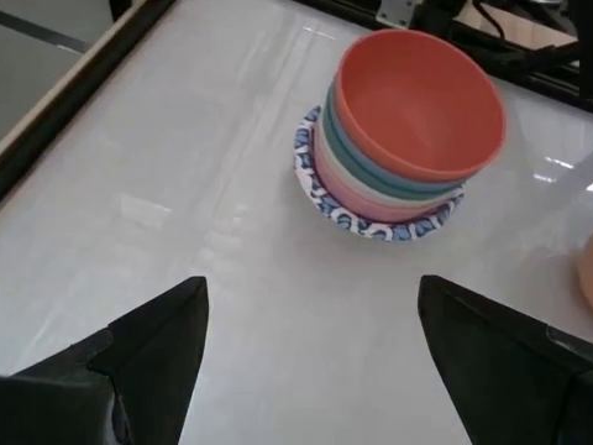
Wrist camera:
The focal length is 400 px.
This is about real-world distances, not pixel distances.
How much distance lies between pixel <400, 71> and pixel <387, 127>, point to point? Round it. Approximately 2 inches
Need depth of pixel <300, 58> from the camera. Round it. Approximately 23 inches
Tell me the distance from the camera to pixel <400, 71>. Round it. Approximately 16 inches
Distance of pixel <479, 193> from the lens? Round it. Approximately 21 inches
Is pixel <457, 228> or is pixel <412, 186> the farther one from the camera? Pixel <457, 228>
